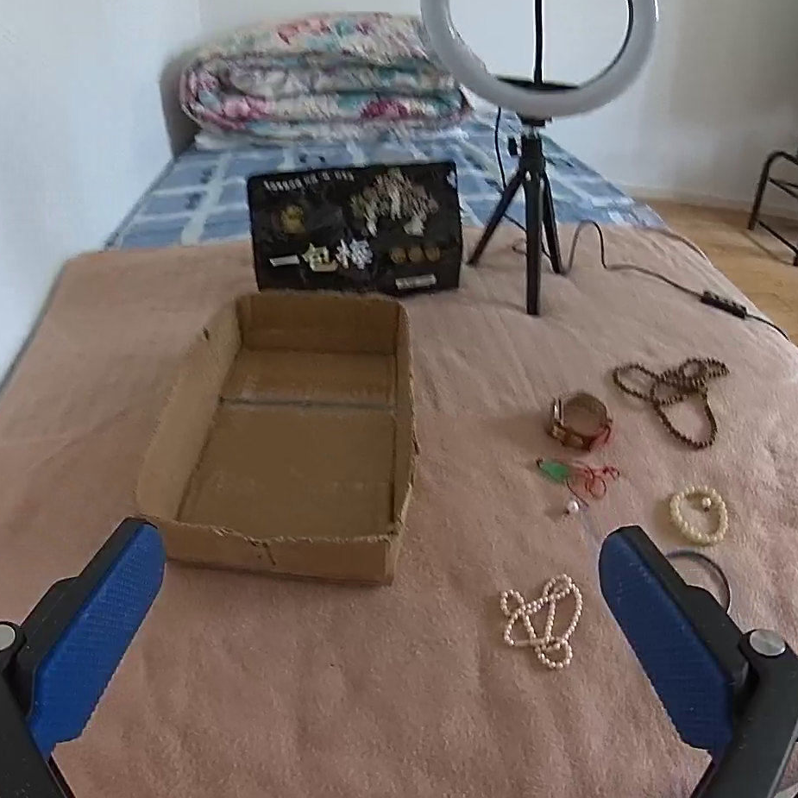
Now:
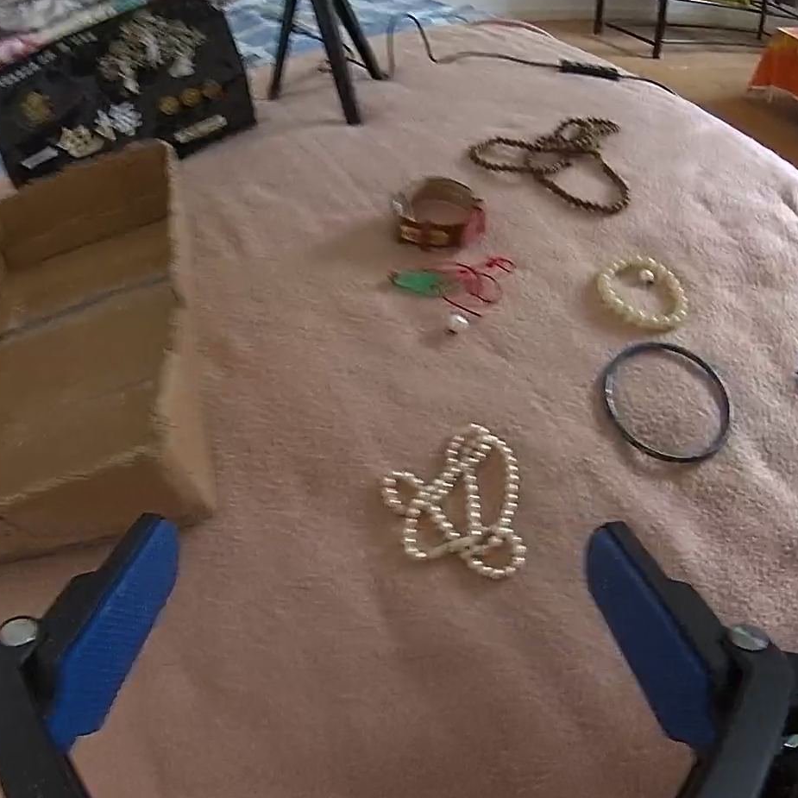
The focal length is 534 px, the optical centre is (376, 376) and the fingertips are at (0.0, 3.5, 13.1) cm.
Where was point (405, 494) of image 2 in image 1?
[512, 605]
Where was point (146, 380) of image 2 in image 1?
[361, 482]
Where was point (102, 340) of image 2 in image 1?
[324, 438]
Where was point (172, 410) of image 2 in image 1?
[404, 518]
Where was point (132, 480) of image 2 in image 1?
[367, 552]
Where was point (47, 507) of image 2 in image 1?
[300, 550]
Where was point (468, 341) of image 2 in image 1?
[576, 520]
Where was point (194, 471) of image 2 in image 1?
[395, 556]
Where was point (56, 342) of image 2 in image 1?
[282, 423]
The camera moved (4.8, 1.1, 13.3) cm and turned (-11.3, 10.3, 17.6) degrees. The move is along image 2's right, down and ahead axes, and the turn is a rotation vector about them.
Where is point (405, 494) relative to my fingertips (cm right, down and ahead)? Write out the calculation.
In image 1: (512, 605)
Lens distortion: too large to triangulate
Estimated depth ≈ 21.4 cm
Right of the camera = (x - centre x) × depth / focal length = (405 - 376) × 21.4 / 534 = 1.2 cm
Down from the camera = (y - centre y) × depth / focal length = (494 - 376) × 21.4 / 534 = 4.7 cm
From the fingertips = (right, down, depth) - fingertips = (1.2, 4.7, 21.4) - (0.0, 3.5, 13.1) = (1.2, 1.2, 8.3) cm
Between the fingers? no
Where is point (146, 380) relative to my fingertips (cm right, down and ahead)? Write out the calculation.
In image 1: (361, 482)
Lens distortion: too large to triangulate
Estimated depth ≈ 25.7 cm
Right of the camera ≈ -11.9 cm
Down from the camera ≈ 0.2 cm
From the fingertips = (right, down, depth) - fingertips = (-11.9, 0.2, 25.7) - (0.0, 3.5, 13.1) = (-11.9, -3.3, 12.6) cm
Between the fingers? no
